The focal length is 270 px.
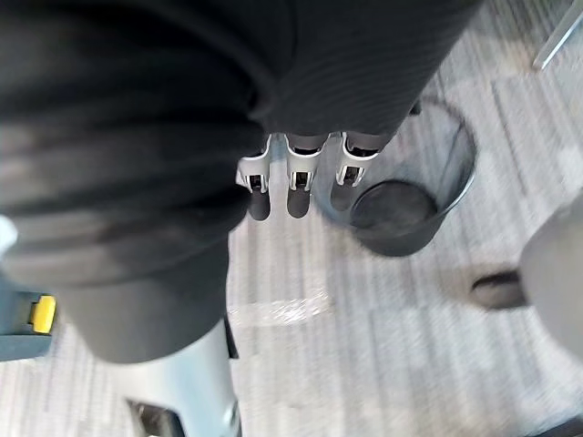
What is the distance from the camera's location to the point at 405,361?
524 millimetres

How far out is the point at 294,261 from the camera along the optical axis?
2.160 feet

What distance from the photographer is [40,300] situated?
898 millimetres

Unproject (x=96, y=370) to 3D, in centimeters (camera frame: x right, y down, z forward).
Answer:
(-58.6, 44.2, 86.6)

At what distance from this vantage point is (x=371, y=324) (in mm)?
562

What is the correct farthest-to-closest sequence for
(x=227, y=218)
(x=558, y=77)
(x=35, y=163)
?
(x=558, y=77), (x=227, y=218), (x=35, y=163)

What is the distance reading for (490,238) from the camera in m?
0.511

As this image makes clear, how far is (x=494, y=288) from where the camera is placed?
48.0cm

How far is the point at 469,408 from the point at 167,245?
623 millimetres

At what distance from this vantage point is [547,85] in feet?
1.721

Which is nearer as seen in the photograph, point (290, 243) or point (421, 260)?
point (421, 260)

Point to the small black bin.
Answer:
[401,238]

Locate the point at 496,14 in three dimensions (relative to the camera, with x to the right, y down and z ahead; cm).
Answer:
(47.1, -47.4, 59.1)

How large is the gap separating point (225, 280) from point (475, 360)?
584 mm

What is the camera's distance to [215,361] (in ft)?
0.216

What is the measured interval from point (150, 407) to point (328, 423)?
617 millimetres

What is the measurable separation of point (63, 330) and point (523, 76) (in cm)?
150.9

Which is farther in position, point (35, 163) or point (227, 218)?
point (227, 218)
